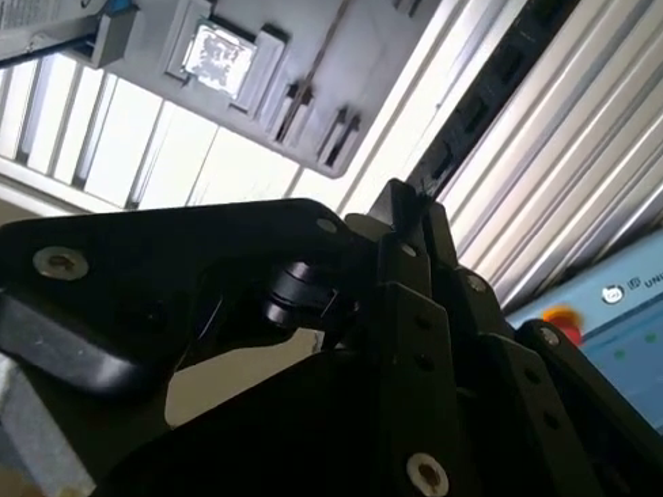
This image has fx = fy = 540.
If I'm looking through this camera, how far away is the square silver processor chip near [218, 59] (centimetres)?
about 32.8cm

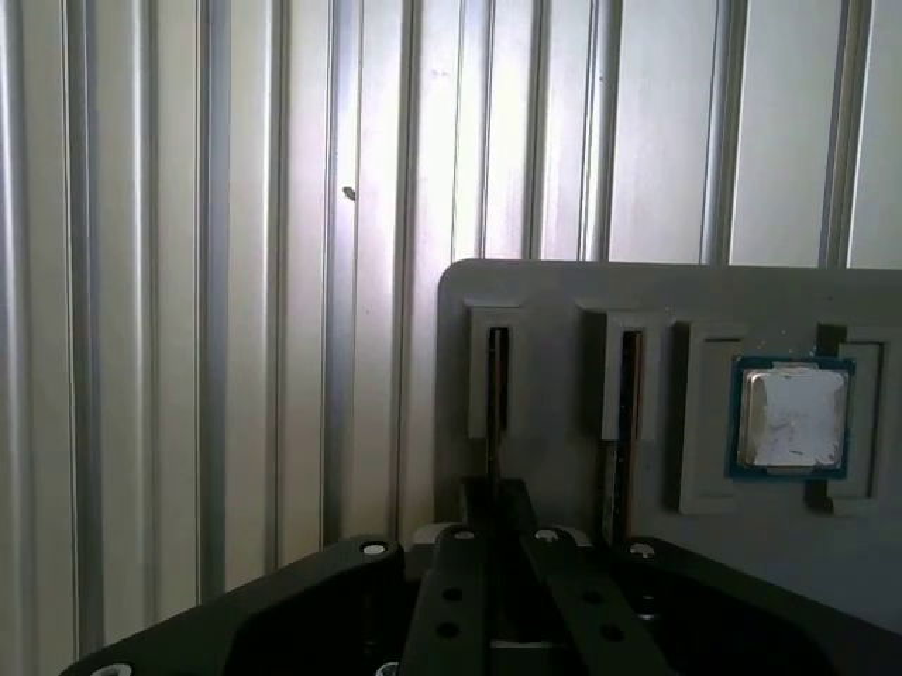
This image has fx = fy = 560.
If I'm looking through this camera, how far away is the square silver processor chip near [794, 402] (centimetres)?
about 15.9cm

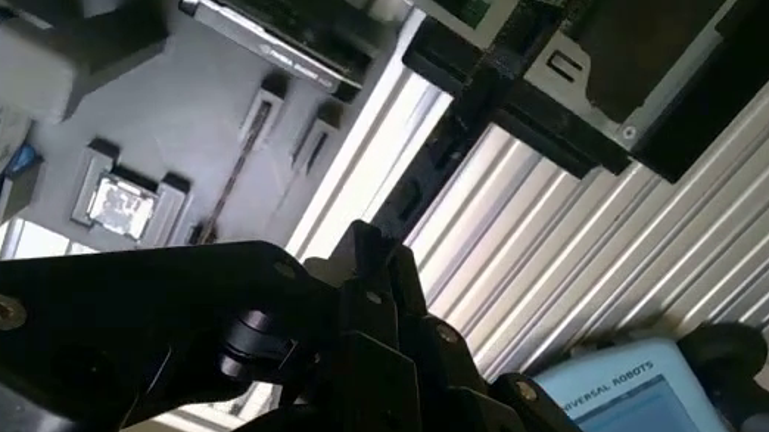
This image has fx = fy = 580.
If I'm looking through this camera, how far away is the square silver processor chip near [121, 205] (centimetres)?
about 36.3cm

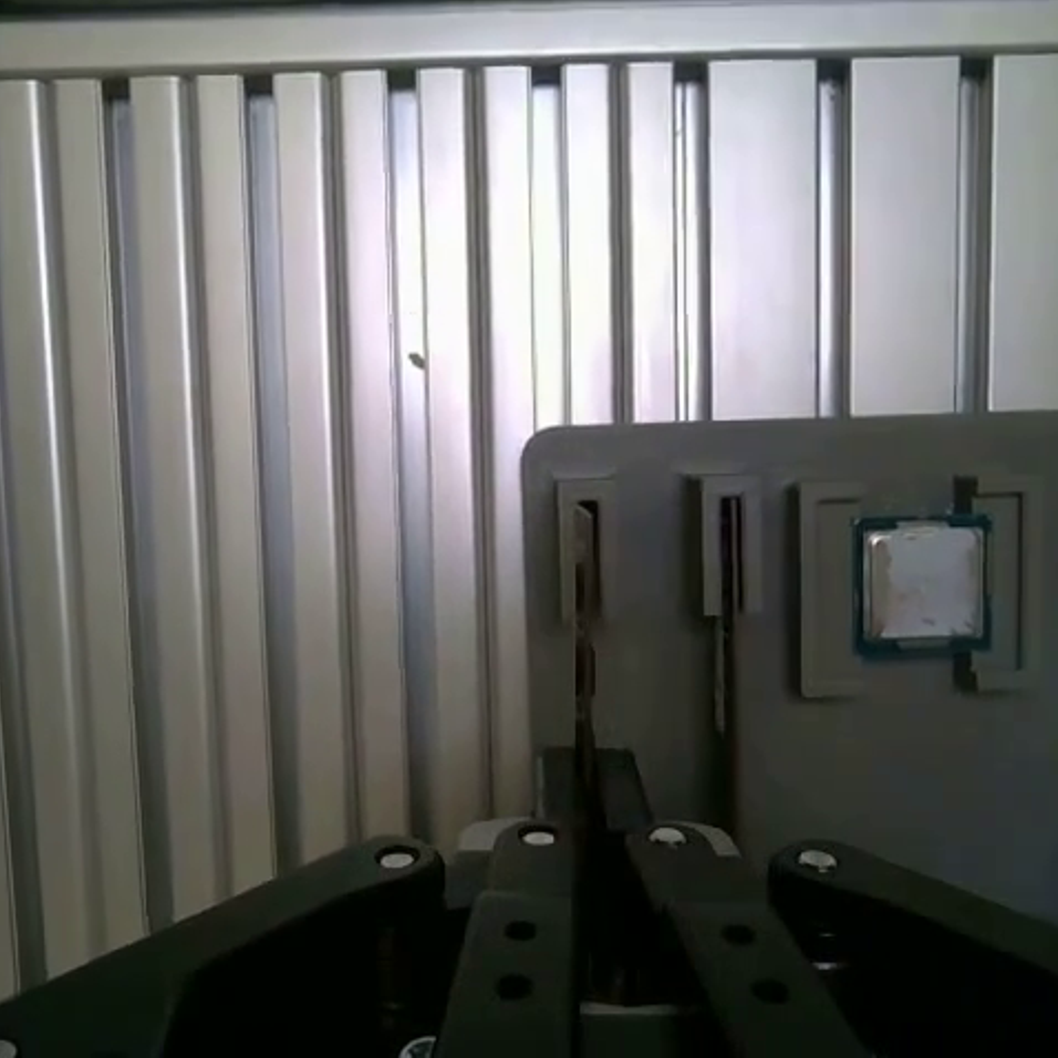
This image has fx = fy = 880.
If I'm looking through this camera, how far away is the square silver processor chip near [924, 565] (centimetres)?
about 22.7cm

